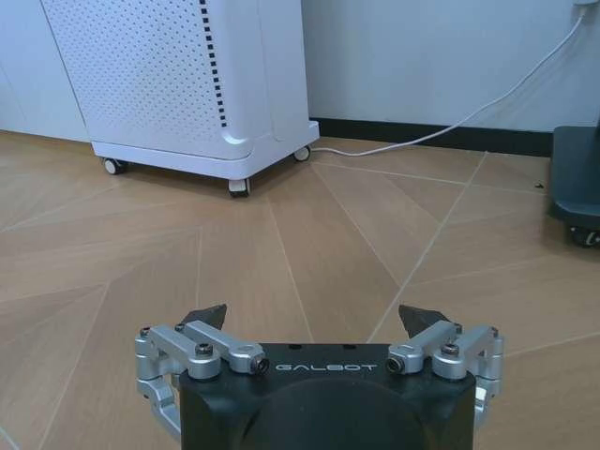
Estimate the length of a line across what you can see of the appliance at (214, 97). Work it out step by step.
Real size: about 61.7 cm
Opposite edges: (74, 97), (306, 97)
Size in pixels = 306 - 74 = 232 px
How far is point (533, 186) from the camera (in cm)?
74.8
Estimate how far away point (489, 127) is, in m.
0.924
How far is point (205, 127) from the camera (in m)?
0.740
